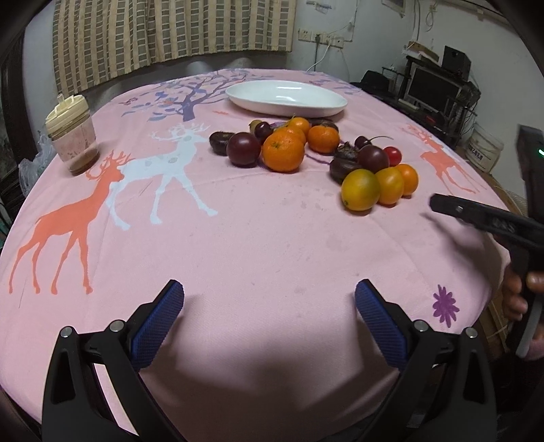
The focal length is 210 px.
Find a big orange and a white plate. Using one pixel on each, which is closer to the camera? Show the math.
Big orange: pixel (282, 152), depth ≈ 20.3 cm
White plate: pixel (272, 97), depth ≈ 42.6 cm
Comparison: 20.3 < 42.6
Closer to the camera: big orange
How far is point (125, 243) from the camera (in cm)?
15.1
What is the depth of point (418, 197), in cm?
21.0
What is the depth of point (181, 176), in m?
0.21
